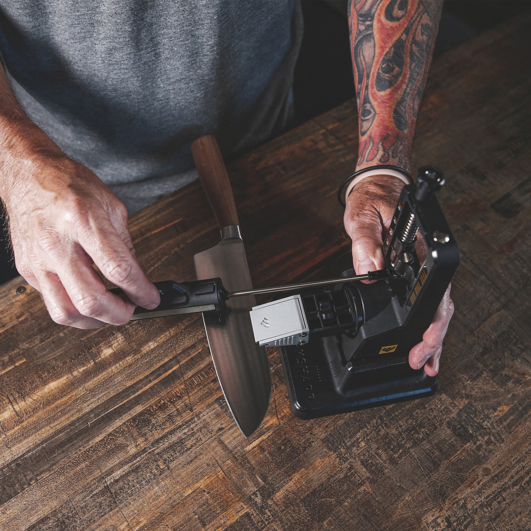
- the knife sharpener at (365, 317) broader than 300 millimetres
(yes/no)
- no
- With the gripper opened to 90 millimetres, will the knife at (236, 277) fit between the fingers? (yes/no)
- yes
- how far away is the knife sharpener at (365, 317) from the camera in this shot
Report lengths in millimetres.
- About 476 millimetres.
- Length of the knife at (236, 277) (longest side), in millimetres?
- About 291 millimetres, I think.
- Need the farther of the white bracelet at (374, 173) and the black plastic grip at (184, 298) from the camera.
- The white bracelet, by depth.
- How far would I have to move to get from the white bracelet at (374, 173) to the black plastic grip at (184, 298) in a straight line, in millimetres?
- Looks like 239 millimetres.
